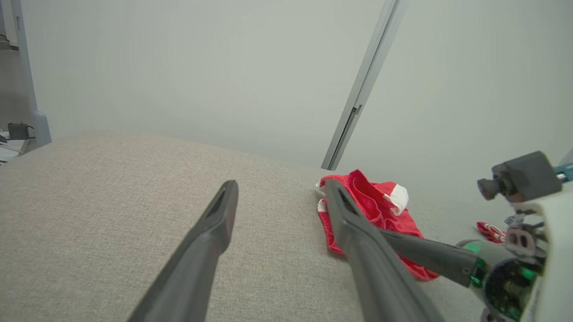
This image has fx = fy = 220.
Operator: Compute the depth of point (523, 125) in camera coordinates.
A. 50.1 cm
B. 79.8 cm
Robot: B
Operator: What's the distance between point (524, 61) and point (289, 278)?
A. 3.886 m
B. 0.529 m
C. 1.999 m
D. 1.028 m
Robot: D
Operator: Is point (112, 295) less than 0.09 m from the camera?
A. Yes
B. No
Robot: B
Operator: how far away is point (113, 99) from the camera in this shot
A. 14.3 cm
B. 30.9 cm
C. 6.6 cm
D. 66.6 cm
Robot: D
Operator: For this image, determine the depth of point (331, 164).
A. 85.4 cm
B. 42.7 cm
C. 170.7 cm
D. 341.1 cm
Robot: A
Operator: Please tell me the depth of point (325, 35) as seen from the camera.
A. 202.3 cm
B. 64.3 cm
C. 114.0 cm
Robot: B
